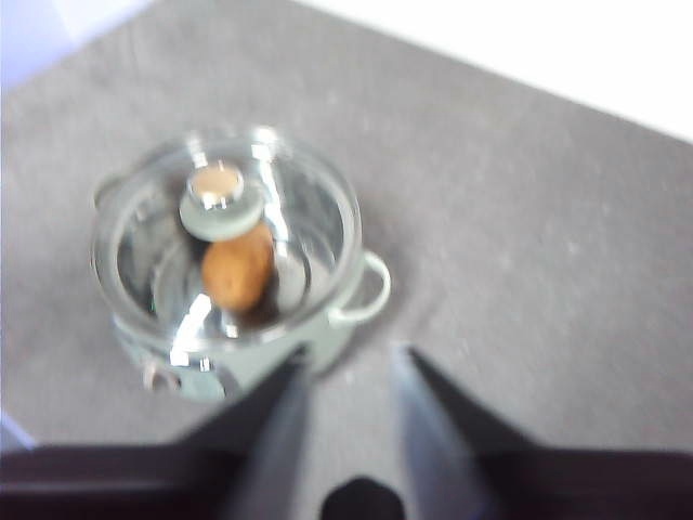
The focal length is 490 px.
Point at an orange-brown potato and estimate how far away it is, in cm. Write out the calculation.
Position in the image: (239, 264)
Edge pixels: (204, 288), (272, 259)
Apparent span = √((272 − 204)² + (288 − 259)²) = 74 px
True span ≈ 7.0 cm
Depth = focal length × true span ÷ apparent span = 490 × 7.0 ÷ 74 = 46.4 cm
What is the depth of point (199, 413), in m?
0.486
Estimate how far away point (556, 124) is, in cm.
72.9
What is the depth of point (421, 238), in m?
0.611
